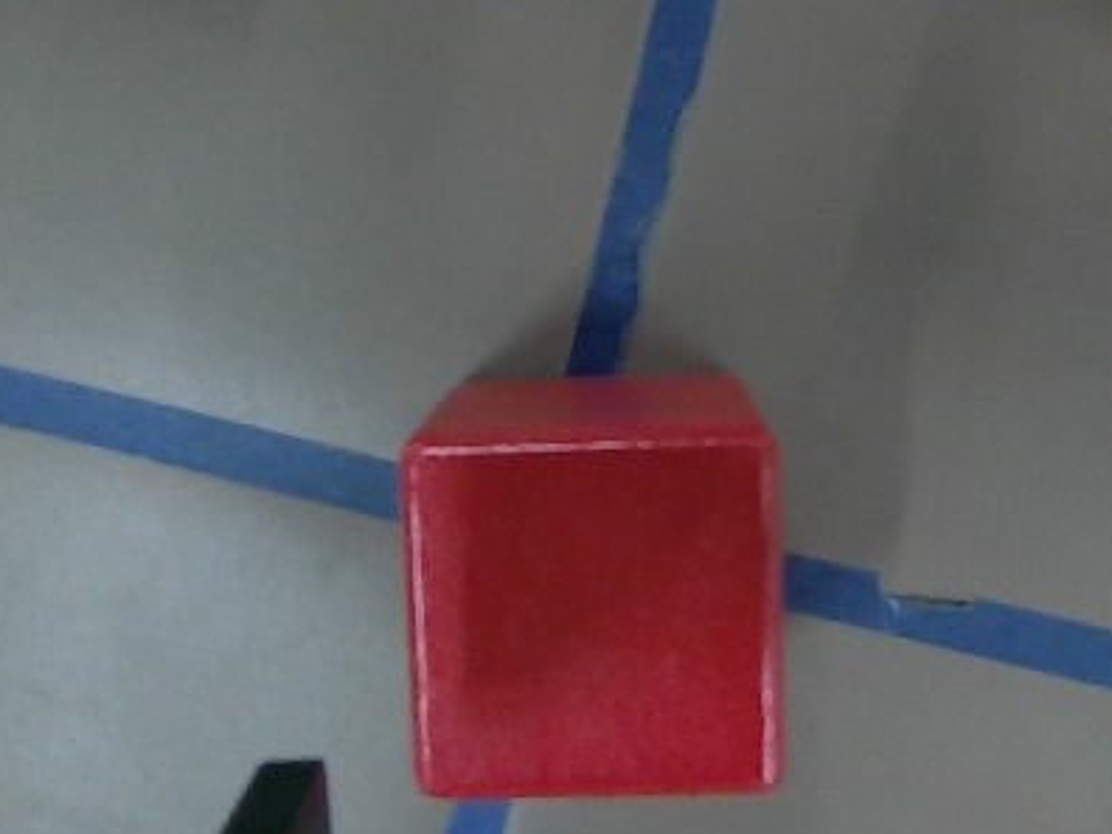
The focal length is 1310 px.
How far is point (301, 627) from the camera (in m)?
0.222
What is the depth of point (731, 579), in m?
0.170
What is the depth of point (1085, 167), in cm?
21.2
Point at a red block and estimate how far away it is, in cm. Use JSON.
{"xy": [593, 534], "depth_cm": 17.0}
